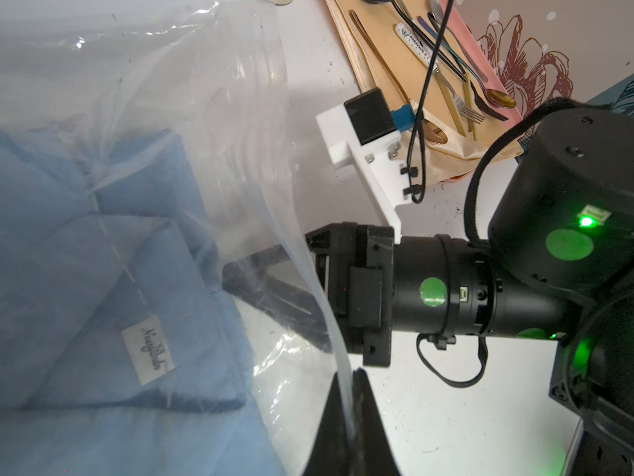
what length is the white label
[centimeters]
3.0 centimetres
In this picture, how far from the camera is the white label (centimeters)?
15.3 centimetres
